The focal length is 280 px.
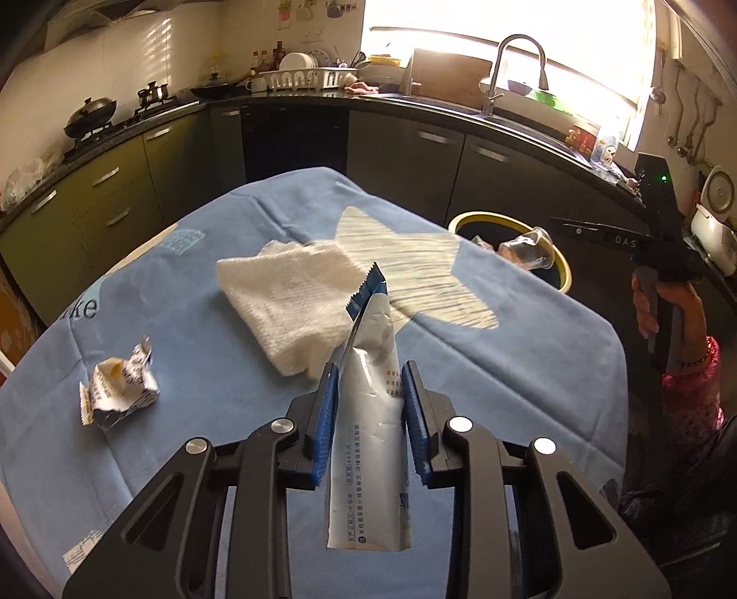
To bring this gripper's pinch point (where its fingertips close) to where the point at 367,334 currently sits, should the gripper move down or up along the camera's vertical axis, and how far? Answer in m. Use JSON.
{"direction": "up", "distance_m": 0.022}

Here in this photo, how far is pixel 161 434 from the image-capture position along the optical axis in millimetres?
147

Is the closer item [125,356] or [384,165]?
[125,356]

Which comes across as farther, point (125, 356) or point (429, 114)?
point (429, 114)

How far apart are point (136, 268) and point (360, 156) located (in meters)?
0.863

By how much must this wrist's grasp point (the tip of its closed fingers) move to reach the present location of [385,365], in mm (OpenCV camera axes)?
(8, -11, -22)

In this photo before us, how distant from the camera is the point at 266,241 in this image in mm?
292

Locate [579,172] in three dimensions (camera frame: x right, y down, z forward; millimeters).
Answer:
(591, -364, 557)

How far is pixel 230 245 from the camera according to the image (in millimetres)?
276

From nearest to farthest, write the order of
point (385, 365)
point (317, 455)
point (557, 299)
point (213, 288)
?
point (317, 455), point (385, 365), point (213, 288), point (557, 299)

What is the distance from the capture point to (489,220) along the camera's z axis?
1.633ft

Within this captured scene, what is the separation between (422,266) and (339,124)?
0.827m

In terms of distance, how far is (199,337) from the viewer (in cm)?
20.7

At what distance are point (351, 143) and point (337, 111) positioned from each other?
129mm

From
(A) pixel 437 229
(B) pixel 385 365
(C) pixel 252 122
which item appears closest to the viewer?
(B) pixel 385 365

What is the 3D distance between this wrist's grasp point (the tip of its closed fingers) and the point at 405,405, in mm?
36

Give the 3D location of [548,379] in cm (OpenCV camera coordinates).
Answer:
(16.0, 6.7, 20.5)

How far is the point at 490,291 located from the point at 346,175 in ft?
2.877

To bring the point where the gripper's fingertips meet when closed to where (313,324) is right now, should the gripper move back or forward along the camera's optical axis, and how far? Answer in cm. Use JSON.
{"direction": "forward", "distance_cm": 7.0}

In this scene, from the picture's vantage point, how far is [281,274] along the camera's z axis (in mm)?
237

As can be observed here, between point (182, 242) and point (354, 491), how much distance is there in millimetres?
299

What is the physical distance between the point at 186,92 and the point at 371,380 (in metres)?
1.872

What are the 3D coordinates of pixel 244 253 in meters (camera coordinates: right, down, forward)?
(-0.127, -0.053, 0.275)

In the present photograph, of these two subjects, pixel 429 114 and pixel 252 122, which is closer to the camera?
pixel 429 114

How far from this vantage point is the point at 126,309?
7.98 inches

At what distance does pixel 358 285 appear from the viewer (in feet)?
0.771

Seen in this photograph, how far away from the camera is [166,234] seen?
0.272m
